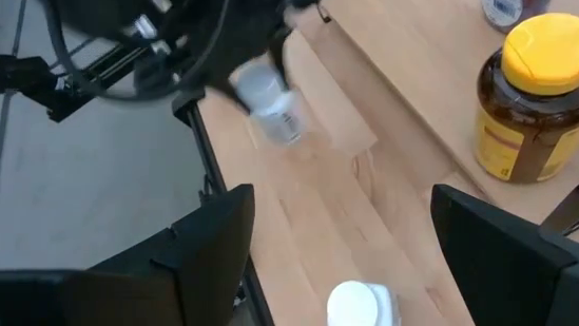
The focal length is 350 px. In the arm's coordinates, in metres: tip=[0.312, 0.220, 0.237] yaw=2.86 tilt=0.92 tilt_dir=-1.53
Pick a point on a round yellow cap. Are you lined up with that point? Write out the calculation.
Round yellow cap: pixel (553, 50)
Going straight down, the gripper lands at: (431, 281)
Offset right in the image ≈ 0.096 m
Offset up in the image ≈ 0.096 m
Image right, in the arm's axes = (cos(yaw), sin(yaw)) = (cos(2.86), sin(2.86)) = (-0.961, 0.278)
Image up, in the arm's axes = (-sin(yaw), cos(yaw)) = (-0.278, -0.961)
Move = offset right × image right + offset up × image up = 0.096 × (-0.961, 0.278) + 0.096 × (-0.278, -0.961) = (-0.119, -0.066) m
Goal = tip + move = (0.312, 0.220) + (-0.119, -0.066) = (0.193, 0.154) m
Length of the move = √((-0.119)² + (-0.066)²) = 0.136 m
Lined up (within 0.02 m)? 0.136 ≥ 0.02, so no
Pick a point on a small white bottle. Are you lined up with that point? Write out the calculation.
Small white bottle: pixel (271, 102)
Going straight down, the gripper lands at: (431, 281)
Offset right in the image ≈ -0.128 m
Offset up in the image ≈ 0.172 m
Image right, in the arm's axes = (cos(yaw), sin(yaw)) = (cos(2.86), sin(2.86)) = (-0.961, 0.278)
Image up, in the arm's axes = (-sin(yaw), cos(yaw)) = (-0.278, -0.961)
Move = offset right × image right + offset up × image up = -0.128 × (-0.961, 0.278) + 0.172 × (-0.278, -0.961) = (0.075, -0.201) m
Goal = tip + move = (0.312, 0.220) + (0.075, -0.201) = (0.387, 0.019) m
Length of the move = √(0.075² + (-0.201)²) = 0.215 m
Lined up (within 0.02 m)? 0.215 ≥ 0.02, so no
